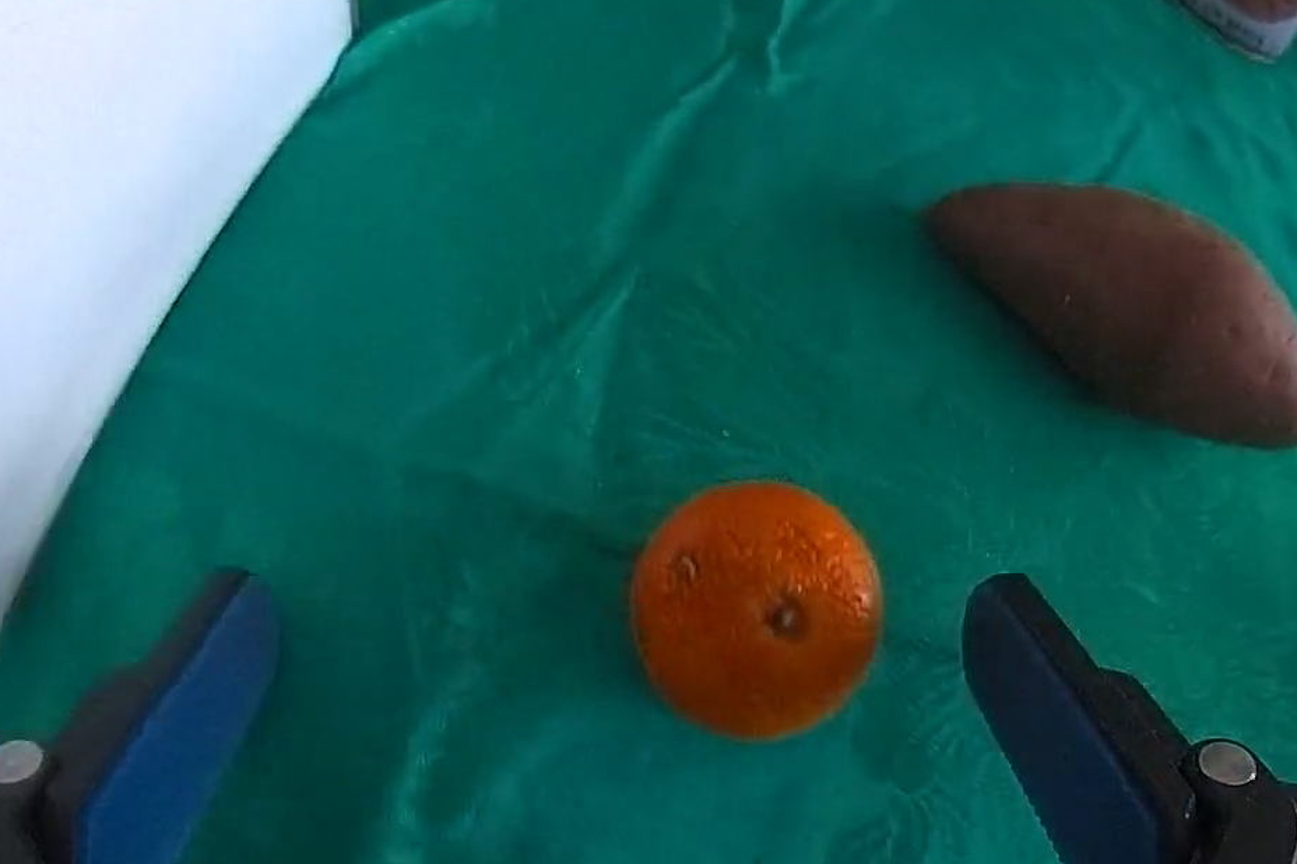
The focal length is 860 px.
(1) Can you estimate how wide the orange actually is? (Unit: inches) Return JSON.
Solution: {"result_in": 1.2}
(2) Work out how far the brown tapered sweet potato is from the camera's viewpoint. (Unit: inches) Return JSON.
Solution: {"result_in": 5.1}
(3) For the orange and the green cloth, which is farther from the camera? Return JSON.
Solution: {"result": "green cloth"}
